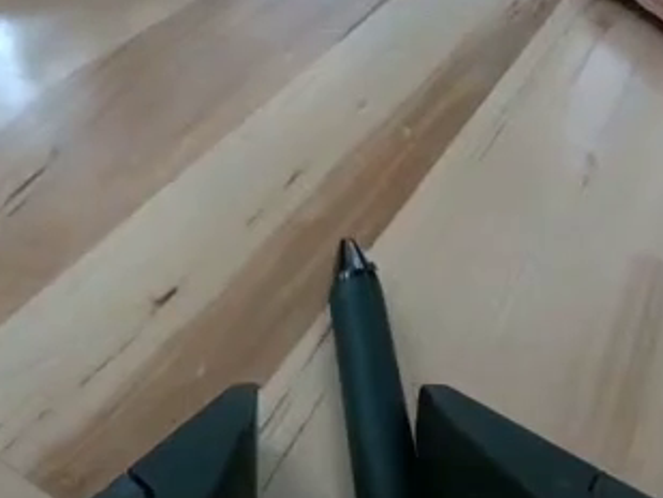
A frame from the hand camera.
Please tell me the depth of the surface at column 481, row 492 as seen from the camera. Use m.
0.080

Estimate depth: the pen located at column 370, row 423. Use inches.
4.3

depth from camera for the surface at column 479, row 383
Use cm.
12.5

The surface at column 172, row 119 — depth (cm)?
16.4

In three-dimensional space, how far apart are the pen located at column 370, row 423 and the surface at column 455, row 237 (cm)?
5.6

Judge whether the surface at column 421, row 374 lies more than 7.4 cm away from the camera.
yes

